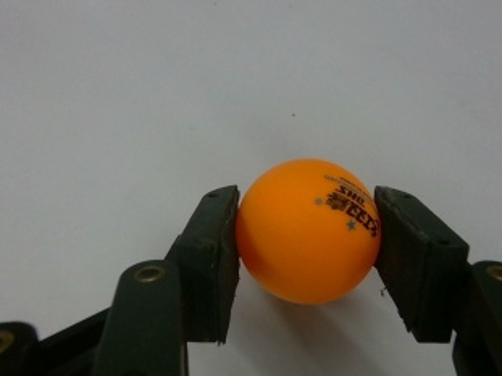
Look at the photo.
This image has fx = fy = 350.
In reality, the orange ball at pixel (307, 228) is 3 cm wide.
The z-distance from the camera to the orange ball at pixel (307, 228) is 7 cm.
